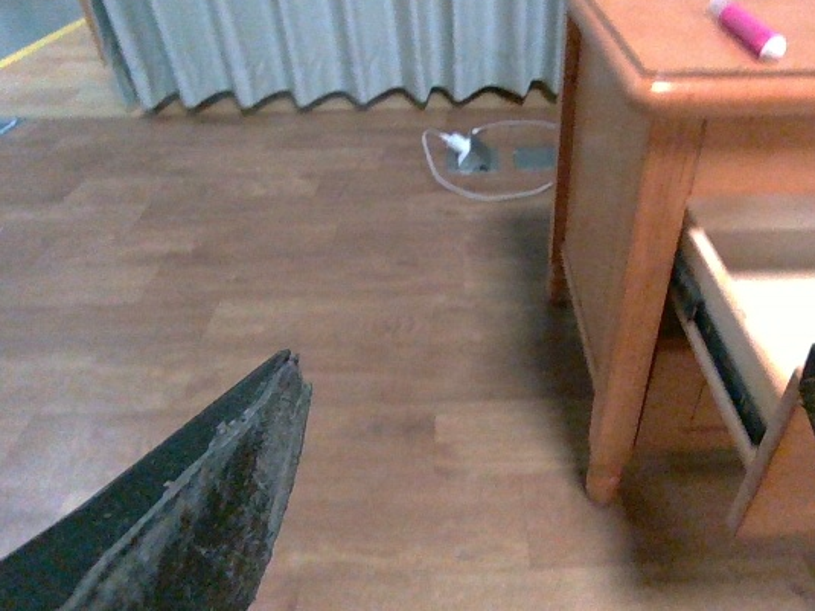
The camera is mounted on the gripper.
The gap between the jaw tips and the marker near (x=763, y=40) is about 38.2 centimeters.
